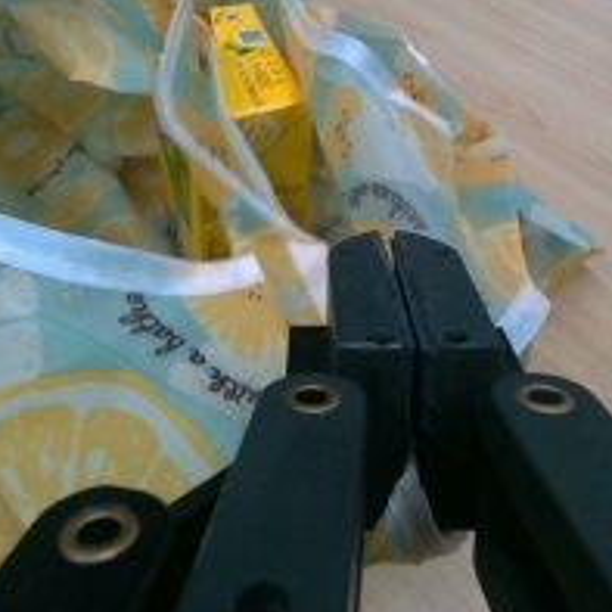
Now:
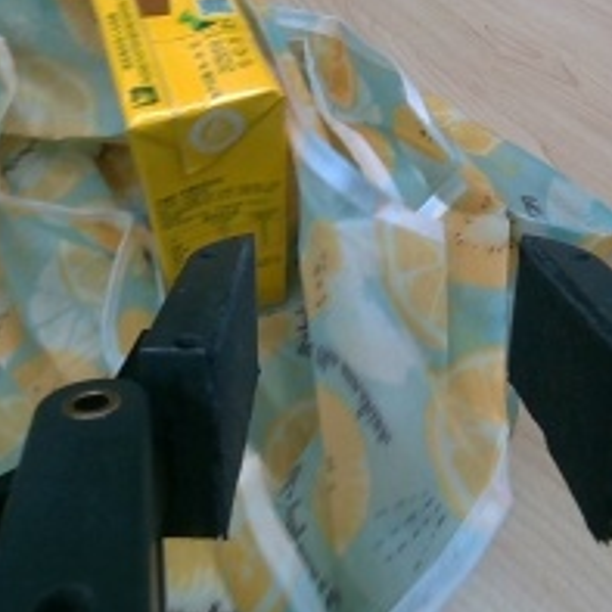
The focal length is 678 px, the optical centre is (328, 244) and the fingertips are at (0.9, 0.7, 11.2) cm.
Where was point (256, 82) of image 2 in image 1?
[289, 95]
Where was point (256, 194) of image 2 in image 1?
[284, 195]
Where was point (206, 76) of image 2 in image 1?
[250, 89]
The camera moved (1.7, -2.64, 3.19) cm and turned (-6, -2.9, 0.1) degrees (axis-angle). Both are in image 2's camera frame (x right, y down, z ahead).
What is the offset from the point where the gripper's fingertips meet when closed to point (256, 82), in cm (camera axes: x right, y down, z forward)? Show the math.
Match in image 1: (289, 95)
Lens distortion: small
Corrected for the turn = (289, 95) rotated by (6, 2.9, -0.1) degrees = (322, 19)
Parallax in x = 322 - 256 = 66 px
Pixels from centre = 322 - 328 = -6 px
Depth = (focal length * move right - pixels from centre * move ahead) / parallax = (678 * 1.7 - (-6) * 3.19) / 66 = (1152.6 - (-19.14)) / 66 = 1171.74 / 66 = 17.8 cm
Right of the camera = (x - centre x) * depth / focal length = (256 - 328) * 17.8 / 678 = -1.9 cm
Down from the camera = (y - centre y) * depth / focal length = (82 - 244) * 17.8 / 678 = -4.3 cm
From the fingertips = (right, down, depth) - fingertips = (-1.9, -4.3, 17.8) - (0.9, 0.7, 11.2) = (-2.8, -5.0, 6.6) cm
Between the fingers? no
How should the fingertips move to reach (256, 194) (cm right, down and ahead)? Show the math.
Match in image 1: (284, 195)
Lens distortion: small
Corrected for the turn = (284, 195) rotated by (6, 2.9, -0.1) degrees = (318, 123)
Parallax in y = 123 - 194 = -71 px
Pixels from centre = 123 - 244 = -121 px
Depth = (focal length * move down - pixels from centre * move ahead) / parallax = (678 * (-2.64) - (-121) * 3.19) / (-71) = (-1789.92 - (-385.99)) / (-71) = -1403.93 / (-71) = 19.8 cm
Right of the camera = (x - centre x) * depth / focal length = (256 - 328) * 19.8 / 678 = -2.1 cm
Down from the camera = (y - centre y) * depth / focal length = (194 - 244) * 19.8 / 678 = -1.5 cm
From the fingertips = (right, down, depth) - fingertips = (-2.1, -1.5, 19.8) - (0.9, 0.7, 11.2) = (-3.0, -2.2, 8.6) cm
Between the fingers? no
